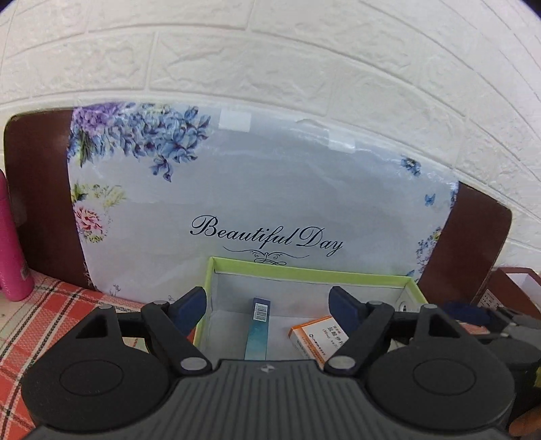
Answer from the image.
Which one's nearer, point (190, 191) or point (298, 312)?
point (190, 191)
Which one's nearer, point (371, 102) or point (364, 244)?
point (371, 102)
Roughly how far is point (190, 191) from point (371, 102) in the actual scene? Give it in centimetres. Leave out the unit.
21.4
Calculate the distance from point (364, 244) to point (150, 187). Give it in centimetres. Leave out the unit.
24.7
